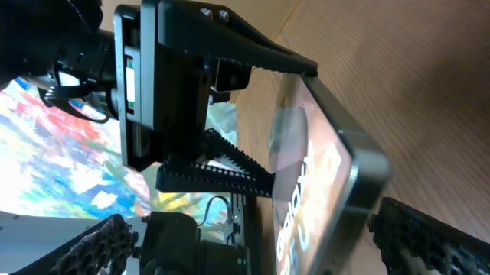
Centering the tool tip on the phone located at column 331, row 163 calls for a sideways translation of 2.6 centimetres right.
